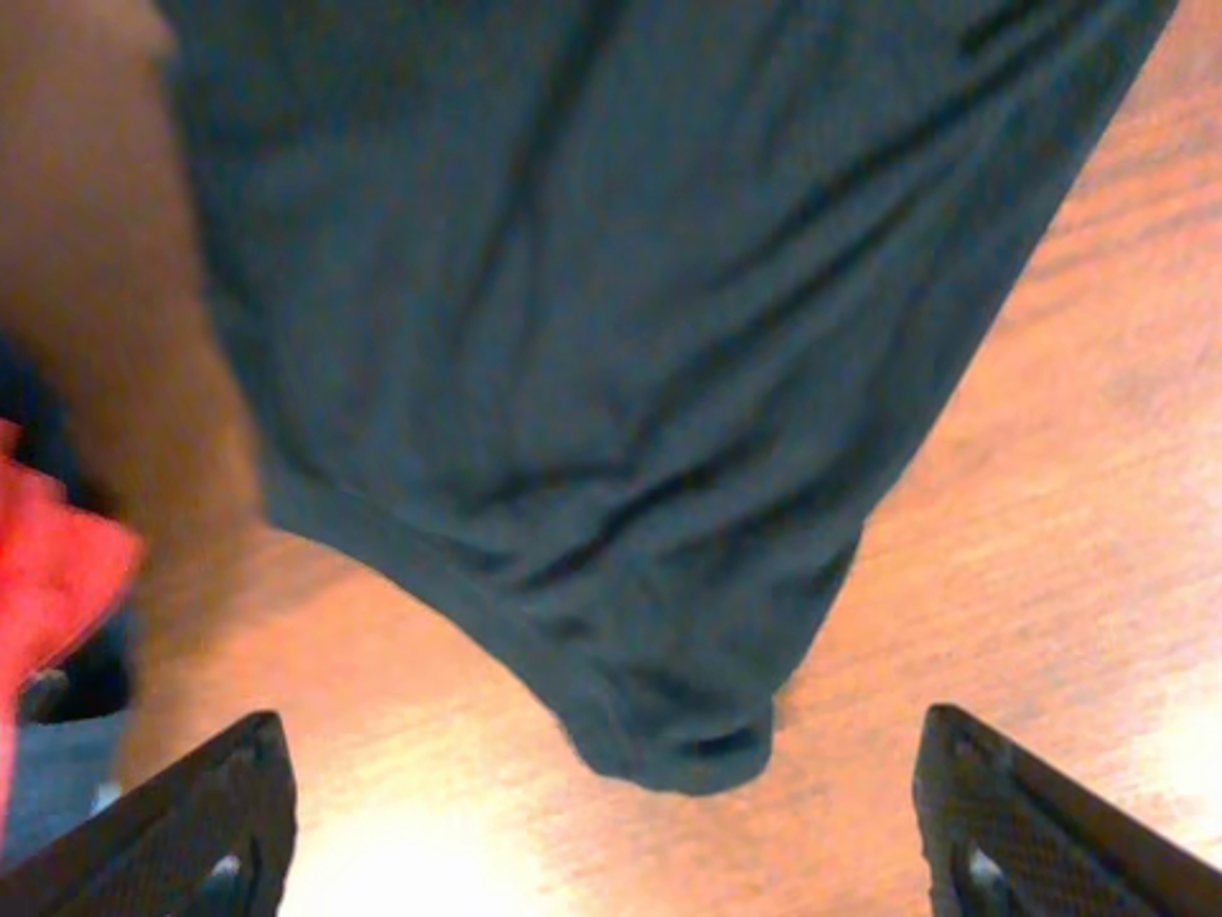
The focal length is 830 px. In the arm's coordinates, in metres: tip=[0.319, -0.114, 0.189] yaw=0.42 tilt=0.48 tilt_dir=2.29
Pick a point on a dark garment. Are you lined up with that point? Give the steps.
Dark garment: at (622, 238)
Where the gripper would land: (691, 560)
Offset right in the image ≈ -0.026 m
Offset up in the image ≈ 0.113 m
Image right, in the arm's axes = (cos(yaw), sin(yaw)) = (cos(0.42), sin(0.42)) = (0.913, 0.408)
Image up, in the arm's axes = (-sin(yaw), cos(yaw)) = (-0.408, 0.913)
Move = offset right × image right + offset up × image up = -0.026 × (0.913, 0.408) + 0.113 × (-0.408, 0.913) = (-0.070, 0.093) m
Target = tip + move = (0.319, -0.114) + (-0.070, 0.093) = (0.249, -0.021) m
Distance to move = √((-0.070)² + 0.093²) = 0.116 m
Lined up (within 0.02 m)? 0.116 ≥ 0.02, so no
